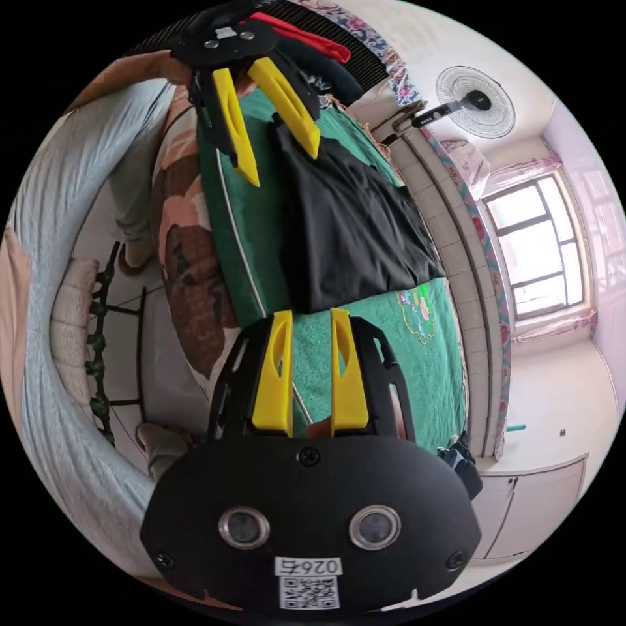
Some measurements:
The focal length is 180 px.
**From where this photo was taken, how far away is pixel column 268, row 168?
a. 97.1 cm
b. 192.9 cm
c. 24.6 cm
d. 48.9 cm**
c.

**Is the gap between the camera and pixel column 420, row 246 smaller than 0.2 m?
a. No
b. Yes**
a.

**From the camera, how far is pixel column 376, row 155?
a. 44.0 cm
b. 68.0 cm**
b.

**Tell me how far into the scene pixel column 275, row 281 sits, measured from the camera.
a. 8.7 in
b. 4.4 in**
a.

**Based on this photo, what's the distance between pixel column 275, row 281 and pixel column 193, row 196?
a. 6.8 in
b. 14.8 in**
a.

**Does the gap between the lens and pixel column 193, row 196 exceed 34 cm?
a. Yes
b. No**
b.

